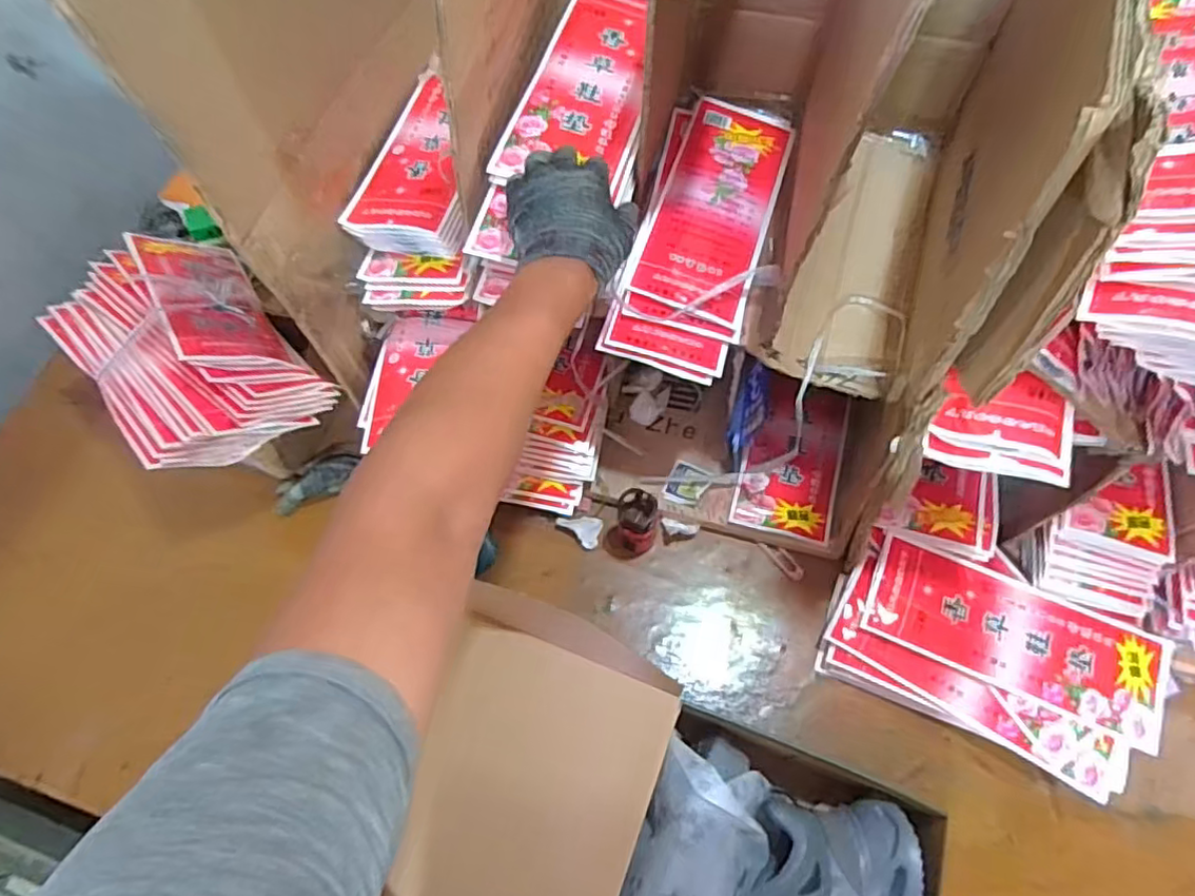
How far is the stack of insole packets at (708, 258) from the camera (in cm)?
70.4
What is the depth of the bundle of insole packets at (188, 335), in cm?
75.7
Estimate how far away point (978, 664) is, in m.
0.697
